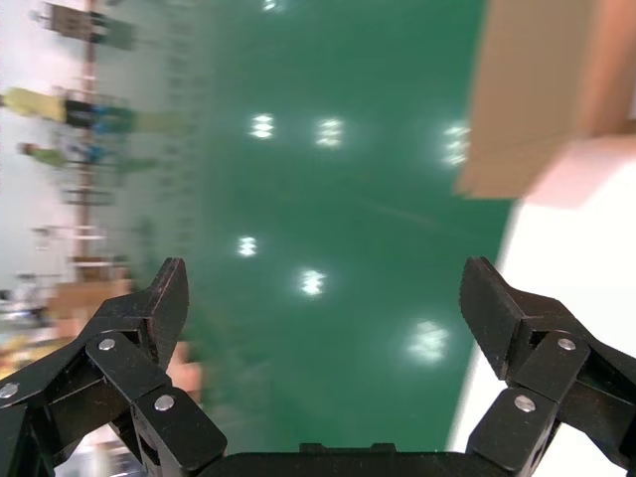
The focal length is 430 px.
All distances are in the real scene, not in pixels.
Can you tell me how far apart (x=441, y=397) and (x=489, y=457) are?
41.3cm

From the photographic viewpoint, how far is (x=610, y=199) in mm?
311

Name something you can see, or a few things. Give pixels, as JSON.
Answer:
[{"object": "green floor", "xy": [324, 179]}]

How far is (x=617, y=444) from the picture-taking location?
10.0cm

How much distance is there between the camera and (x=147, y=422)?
8.1cm

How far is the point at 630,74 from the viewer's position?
0.30m

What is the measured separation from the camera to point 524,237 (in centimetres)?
36.1

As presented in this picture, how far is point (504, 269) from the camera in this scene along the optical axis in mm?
374

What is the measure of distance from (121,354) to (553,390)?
94 mm

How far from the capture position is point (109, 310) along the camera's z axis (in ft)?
0.39

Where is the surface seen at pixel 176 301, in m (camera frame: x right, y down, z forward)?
(-0.048, 0.021, 0.143)

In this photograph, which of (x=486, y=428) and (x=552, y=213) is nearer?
(x=486, y=428)

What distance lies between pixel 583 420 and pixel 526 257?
0.906ft

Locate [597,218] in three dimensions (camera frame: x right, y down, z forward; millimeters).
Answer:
(200, -15, 317)

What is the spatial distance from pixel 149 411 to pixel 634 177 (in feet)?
1.10

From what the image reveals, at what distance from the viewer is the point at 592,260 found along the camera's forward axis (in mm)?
319

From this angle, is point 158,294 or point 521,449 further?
point 158,294
